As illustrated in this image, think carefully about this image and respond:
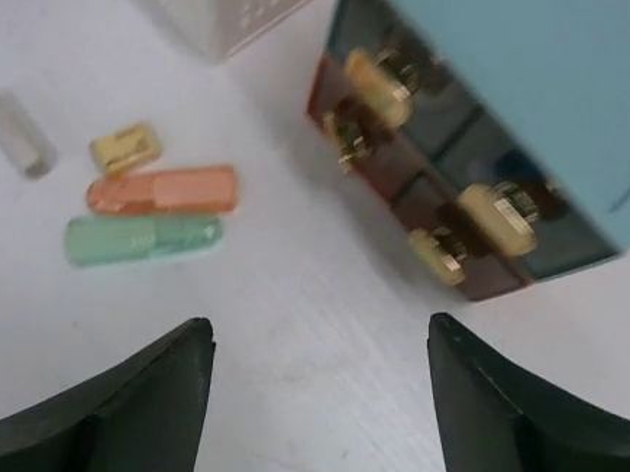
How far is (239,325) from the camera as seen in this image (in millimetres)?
334

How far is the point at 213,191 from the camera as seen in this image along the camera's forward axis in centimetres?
33.9

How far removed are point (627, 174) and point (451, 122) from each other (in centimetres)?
7.6

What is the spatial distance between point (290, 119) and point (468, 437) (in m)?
0.292

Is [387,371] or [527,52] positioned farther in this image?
[387,371]

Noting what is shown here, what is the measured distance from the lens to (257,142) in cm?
36.4

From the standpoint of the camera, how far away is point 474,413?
0.102 metres

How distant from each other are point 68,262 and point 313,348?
0.486ft

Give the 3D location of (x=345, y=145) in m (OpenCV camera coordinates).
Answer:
(0.018, -0.051, 0.328)

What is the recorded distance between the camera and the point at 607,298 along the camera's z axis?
1.225 feet

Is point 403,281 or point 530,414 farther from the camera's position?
point 403,281

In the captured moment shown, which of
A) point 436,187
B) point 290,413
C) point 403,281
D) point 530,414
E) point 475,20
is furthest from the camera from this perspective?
point 403,281

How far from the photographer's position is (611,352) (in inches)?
14.34

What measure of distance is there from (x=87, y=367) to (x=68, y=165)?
4.64 inches

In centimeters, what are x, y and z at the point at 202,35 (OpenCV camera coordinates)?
(-6.8, -12.1, 35.3)

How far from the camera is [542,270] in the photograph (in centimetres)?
26.8

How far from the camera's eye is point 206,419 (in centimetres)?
31.8

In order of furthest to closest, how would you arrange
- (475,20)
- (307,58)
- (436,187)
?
(307,58)
(436,187)
(475,20)

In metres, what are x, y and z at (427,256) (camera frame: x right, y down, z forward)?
(0.064, 0.012, 0.323)

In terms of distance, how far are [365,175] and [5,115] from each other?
0.210m

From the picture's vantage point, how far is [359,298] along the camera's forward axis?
34.9cm

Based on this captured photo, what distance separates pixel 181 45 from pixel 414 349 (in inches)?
9.53

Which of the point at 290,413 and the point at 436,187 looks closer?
the point at 436,187
